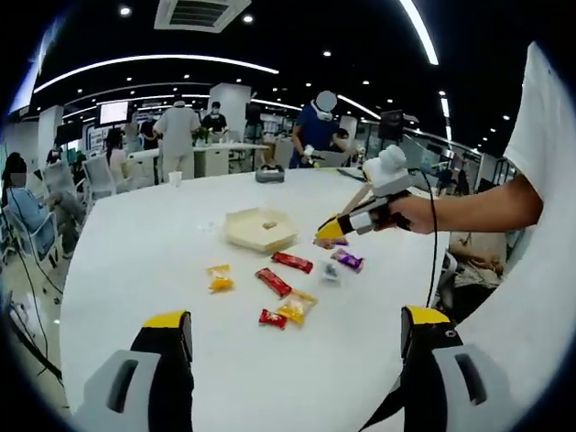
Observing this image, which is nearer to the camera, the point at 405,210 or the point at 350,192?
the point at 405,210

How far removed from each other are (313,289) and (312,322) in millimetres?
84

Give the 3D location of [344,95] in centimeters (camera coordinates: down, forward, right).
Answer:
(-365.7, 487.5, 168.6)

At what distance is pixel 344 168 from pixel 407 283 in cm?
158.5

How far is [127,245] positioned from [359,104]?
639.3 centimetres

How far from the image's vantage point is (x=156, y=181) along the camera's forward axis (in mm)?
2194

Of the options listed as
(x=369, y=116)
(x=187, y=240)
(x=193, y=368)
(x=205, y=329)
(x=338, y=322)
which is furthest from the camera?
(x=369, y=116)

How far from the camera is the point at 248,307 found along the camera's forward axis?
12.26 inches

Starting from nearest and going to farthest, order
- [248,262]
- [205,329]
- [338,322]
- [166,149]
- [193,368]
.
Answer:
[193,368]
[205,329]
[338,322]
[248,262]
[166,149]

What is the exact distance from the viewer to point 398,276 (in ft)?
1.374

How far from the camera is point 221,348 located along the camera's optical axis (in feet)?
0.748

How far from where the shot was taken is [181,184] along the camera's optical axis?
3.007 feet

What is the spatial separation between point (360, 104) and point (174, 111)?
210.02 inches

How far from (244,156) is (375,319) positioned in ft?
14.039

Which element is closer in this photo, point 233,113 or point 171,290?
point 171,290

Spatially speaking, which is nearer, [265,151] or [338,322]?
[338,322]

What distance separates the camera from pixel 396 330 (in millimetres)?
270

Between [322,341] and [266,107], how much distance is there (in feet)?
21.802

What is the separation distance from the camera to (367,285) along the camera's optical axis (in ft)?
1.281

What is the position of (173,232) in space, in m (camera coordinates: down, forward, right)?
(0.045, 0.501, -0.339)

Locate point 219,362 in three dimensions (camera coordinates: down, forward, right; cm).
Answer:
(20.7, 20.4, -9.9)

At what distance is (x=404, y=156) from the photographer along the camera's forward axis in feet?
0.849

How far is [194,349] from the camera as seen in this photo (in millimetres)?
215
